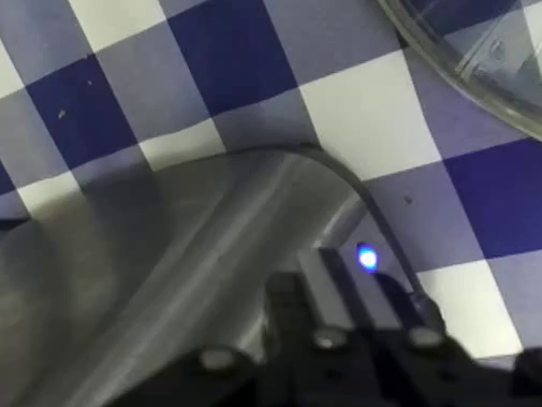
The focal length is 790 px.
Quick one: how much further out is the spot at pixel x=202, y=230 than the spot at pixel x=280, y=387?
5.3 inches
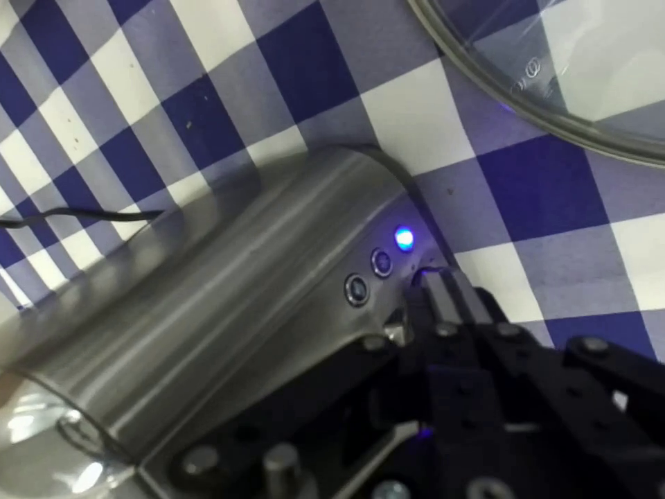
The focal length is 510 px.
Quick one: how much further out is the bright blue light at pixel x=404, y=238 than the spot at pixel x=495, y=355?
3.6 inches
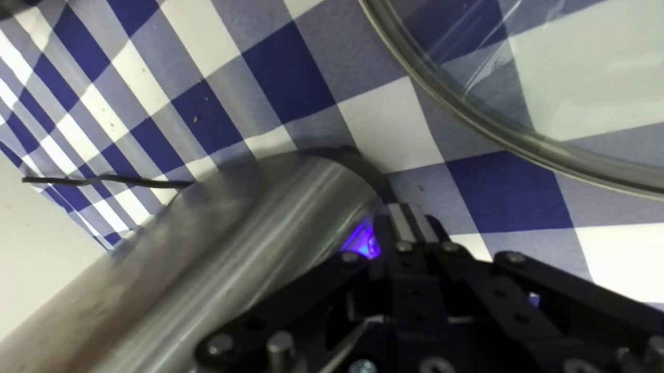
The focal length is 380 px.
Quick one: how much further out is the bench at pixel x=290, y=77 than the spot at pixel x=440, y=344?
4.9 inches
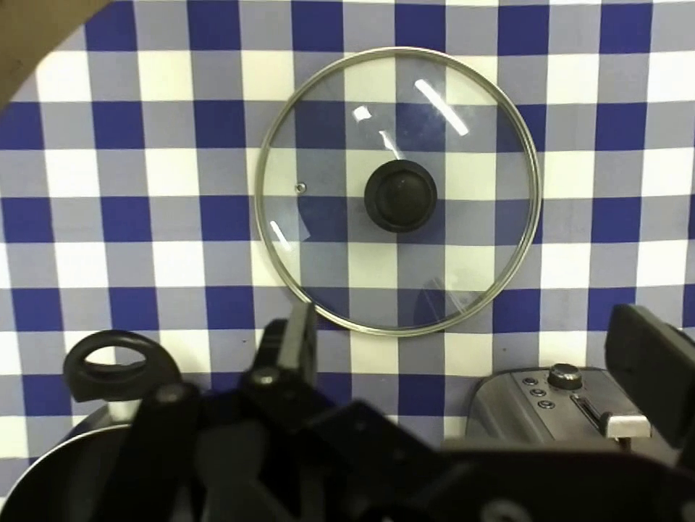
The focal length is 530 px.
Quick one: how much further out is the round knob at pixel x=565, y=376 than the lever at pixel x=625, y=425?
3.7 inches
